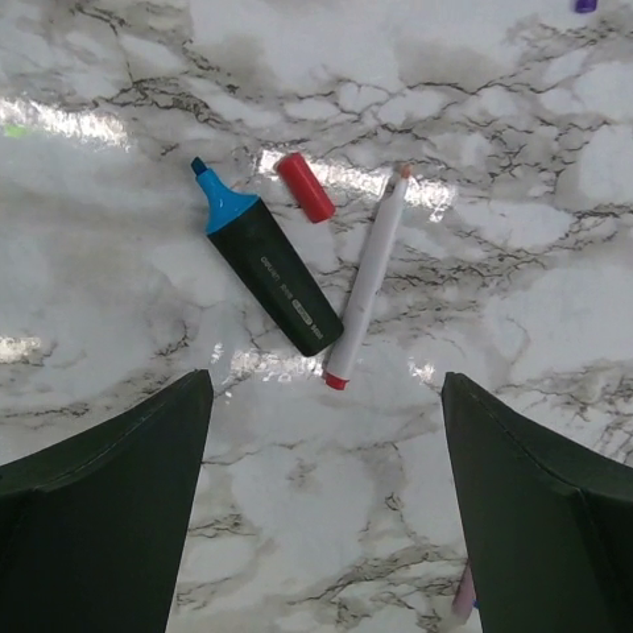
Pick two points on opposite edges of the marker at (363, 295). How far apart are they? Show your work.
Real size ≈ 11.1 cm
Edge pixels: (334, 386), (406, 166)
Apparent size = √((406 − 334)² + (386 − 166)²) = 231 px
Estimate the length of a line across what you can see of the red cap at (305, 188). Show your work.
Real size ≈ 3.2 cm
Edge pixels: (285, 156), (326, 219)
Apparent size = √((326 − 285)² + (219 − 156)²) = 75 px
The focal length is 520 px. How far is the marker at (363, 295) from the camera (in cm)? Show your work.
Distance from the camera = focal length × real size ÷ apparent size = 520 × 11.1 ÷ 231 = 25.0 cm
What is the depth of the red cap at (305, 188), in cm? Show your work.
Distance from the camera = focal length × real size ÷ apparent size = 520 × 3.2 ÷ 75 = 22.2 cm
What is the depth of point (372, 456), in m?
0.282
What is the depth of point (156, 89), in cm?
20.2
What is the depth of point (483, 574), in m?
0.109
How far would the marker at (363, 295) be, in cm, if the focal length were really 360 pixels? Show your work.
Distance from the camera = focal length × real size ÷ apparent size = 360 × 11.1 ÷ 231 = 17.3 cm
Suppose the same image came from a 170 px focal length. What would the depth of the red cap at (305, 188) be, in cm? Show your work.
Distance from the camera = focal length × real size ÷ apparent size = 170 × 3.2 ÷ 75 = 7.3 cm
